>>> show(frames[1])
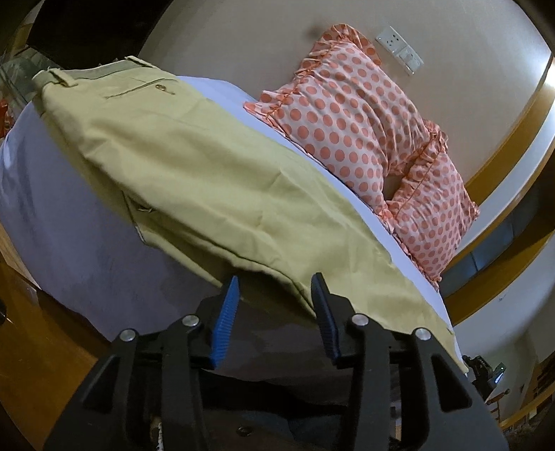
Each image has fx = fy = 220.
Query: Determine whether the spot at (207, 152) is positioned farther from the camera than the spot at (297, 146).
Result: No.
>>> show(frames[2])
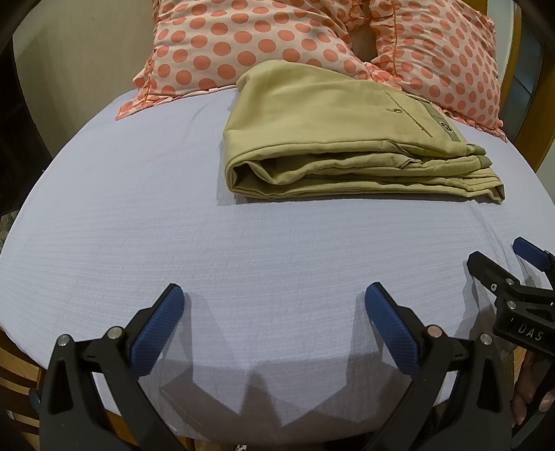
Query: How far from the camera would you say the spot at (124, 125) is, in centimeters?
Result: 25.3
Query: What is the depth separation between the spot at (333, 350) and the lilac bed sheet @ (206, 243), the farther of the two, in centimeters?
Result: 3.8
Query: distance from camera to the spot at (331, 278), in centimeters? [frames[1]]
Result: 20.9
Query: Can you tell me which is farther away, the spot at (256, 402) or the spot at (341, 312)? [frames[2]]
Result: spot at (341, 312)
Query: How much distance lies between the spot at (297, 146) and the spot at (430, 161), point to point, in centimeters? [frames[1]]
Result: 51.0
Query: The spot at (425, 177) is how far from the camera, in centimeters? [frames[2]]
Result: 15.6
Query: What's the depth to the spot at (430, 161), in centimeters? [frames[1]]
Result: 60.1
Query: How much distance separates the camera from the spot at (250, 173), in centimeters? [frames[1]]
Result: 18.7
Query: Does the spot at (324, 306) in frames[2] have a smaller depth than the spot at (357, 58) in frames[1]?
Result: Yes.
